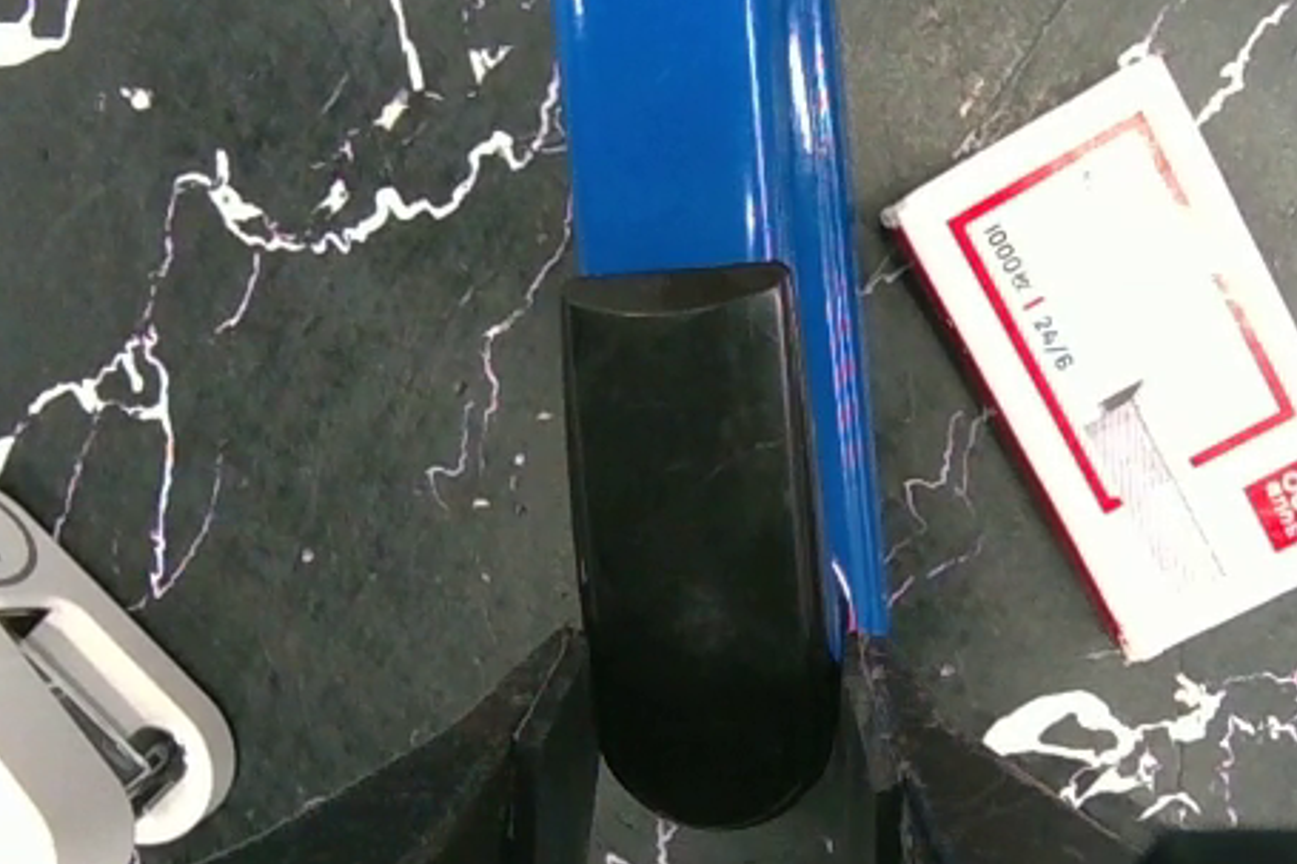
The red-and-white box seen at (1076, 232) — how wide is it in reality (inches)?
I'd estimate 1.5 inches.
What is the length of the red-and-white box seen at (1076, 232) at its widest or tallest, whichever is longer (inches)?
About 2.6 inches, I think.
